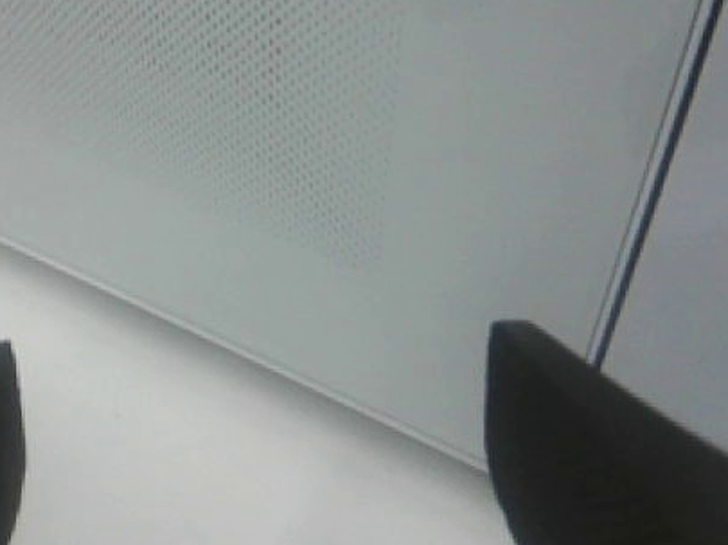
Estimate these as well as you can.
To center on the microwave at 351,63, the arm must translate right.
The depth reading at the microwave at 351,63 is 6.2 in.
